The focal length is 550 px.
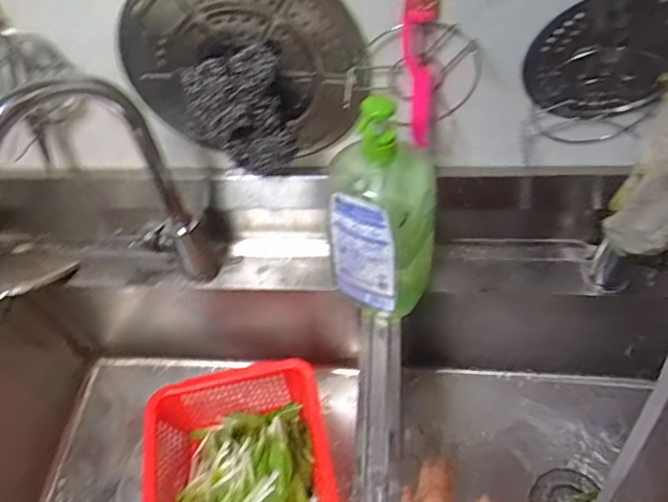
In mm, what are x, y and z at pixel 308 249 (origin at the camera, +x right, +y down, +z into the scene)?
(-37, -2, 802)

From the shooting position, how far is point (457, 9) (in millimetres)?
646

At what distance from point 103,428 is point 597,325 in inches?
31.43

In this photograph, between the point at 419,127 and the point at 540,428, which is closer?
the point at 419,127

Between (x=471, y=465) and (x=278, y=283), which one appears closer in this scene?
(x=278, y=283)

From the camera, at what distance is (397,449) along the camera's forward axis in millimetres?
610

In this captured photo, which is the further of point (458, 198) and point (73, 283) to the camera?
point (73, 283)

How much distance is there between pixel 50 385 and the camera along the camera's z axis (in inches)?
35.37

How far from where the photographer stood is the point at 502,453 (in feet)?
2.69

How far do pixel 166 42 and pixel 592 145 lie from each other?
0.49m

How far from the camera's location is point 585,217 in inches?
27.34

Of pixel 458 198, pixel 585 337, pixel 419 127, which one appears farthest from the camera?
pixel 585 337

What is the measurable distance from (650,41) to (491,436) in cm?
58.5

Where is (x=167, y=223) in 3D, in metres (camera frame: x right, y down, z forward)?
(-0.220, -0.037, 0.718)

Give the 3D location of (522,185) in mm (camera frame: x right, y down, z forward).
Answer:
(234, -81, 678)

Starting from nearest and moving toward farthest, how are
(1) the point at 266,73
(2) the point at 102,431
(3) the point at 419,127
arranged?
(1) the point at 266,73 < (3) the point at 419,127 < (2) the point at 102,431

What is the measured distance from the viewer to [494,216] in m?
0.72

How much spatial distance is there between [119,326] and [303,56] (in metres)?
0.55

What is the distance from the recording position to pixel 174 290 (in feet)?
2.59

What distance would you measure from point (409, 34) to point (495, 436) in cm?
60.4

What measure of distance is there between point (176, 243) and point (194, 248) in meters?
0.04

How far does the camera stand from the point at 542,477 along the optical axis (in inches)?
31.44

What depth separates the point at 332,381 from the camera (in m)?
0.90
